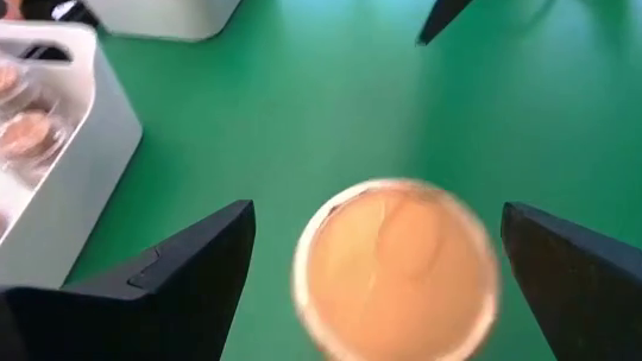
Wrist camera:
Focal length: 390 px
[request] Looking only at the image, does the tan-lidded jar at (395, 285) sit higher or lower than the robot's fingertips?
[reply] Lower.
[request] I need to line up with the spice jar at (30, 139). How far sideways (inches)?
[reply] Left: 7.2 inches.
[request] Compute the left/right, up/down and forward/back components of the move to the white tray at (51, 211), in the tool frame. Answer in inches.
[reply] Left: 6.5 inches, down: 1.9 inches and forward: 3.5 inches.
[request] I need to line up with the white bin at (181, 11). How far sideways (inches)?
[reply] Left: 5.5 inches.
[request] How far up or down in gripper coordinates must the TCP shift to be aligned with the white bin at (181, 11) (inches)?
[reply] Up: 2.2 inches.
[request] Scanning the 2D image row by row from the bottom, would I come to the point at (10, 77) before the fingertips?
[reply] No.
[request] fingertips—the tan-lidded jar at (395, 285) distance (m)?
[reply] 0.020 metres.
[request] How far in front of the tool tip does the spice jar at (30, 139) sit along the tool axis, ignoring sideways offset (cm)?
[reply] 10.9 centimetres.
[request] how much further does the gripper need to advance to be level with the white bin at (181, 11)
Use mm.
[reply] 248 millimetres.
